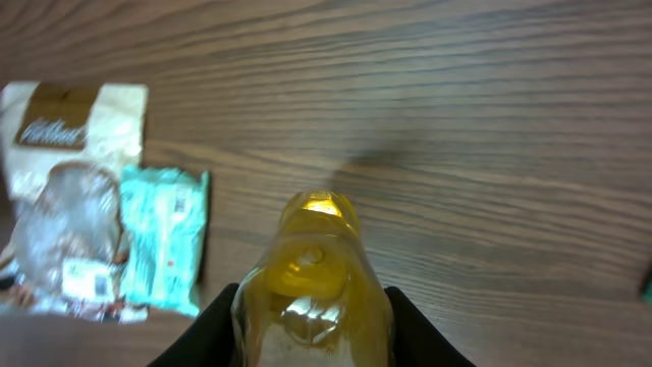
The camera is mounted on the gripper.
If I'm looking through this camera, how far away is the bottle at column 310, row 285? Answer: In this image, the depth of the bottle at column 310, row 285 is roughly 7.3 cm.
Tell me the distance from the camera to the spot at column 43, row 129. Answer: The range from the camera to the spot at column 43, row 129 is 28.9 cm.
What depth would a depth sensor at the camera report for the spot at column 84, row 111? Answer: The camera is separated from the spot at column 84, row 111 by 28.8 cm.
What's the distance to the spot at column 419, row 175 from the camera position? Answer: The z-distance from the camera to the spot at column 419, row 175 is 25.2 cm.
